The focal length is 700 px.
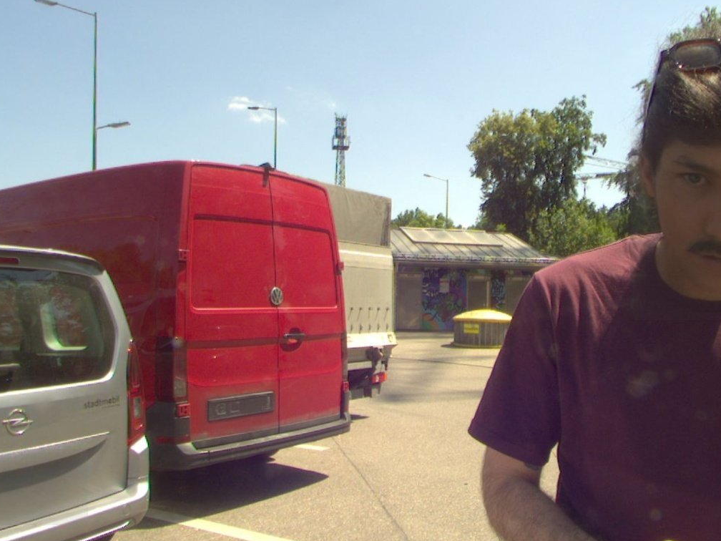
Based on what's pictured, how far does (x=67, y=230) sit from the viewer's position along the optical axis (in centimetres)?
580

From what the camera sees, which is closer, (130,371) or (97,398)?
(97,398)

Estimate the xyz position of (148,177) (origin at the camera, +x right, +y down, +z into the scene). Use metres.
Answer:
(-1.68, -0.65, 5.27)

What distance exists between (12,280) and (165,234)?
1.58 metres

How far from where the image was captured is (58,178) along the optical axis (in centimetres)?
604

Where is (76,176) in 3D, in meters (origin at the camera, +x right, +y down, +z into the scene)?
(-2.46, -0.74, 5.87)

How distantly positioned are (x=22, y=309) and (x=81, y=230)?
175 centimetres

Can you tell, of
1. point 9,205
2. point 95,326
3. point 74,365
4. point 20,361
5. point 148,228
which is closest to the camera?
point 20,361

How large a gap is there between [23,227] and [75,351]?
8.44 feet

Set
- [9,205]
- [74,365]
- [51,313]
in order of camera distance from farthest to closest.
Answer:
[9,205] > [51,313] > [74,365]

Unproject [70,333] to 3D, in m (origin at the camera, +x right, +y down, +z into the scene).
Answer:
(-1.56, 0.31, 3.63)

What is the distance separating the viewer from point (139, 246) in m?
5.18

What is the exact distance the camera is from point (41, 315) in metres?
4.29

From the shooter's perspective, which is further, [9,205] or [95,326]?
[9,205]

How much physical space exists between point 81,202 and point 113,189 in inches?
16.7

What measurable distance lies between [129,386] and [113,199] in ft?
6.54

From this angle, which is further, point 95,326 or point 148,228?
point 148,228

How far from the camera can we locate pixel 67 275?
12.3 feet

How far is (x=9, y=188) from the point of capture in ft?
21.7

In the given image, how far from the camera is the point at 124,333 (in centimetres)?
398

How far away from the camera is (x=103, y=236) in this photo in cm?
548

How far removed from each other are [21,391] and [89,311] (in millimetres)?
614

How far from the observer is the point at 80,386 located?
363 cm
